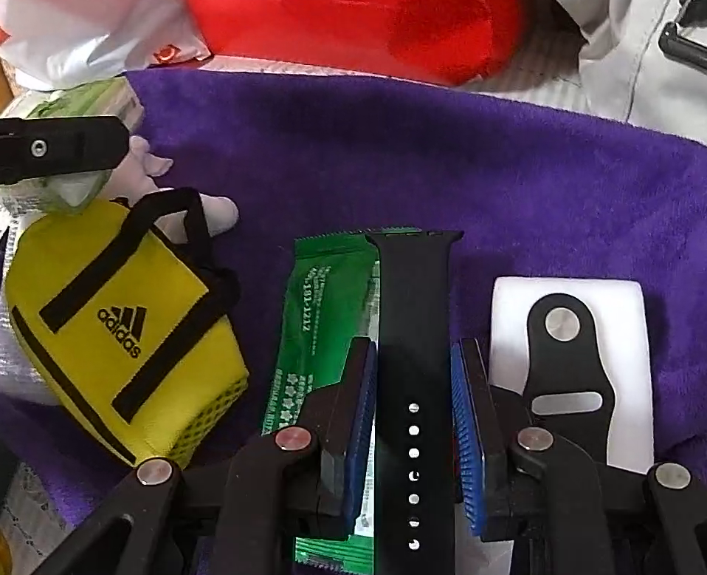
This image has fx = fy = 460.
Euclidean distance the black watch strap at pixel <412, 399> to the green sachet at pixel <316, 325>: 5.9 centimeters
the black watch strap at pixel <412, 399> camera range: 11.8 centimeters
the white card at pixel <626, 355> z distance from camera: 11.4 centimeters
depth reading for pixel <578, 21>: 18.1 centimeters
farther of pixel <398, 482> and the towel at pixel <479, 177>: The towel at pixel <479, 177>
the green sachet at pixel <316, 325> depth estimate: 16.6 centimeters
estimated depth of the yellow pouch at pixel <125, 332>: 15.9 centimeters
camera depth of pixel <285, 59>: 27.0 centimeters
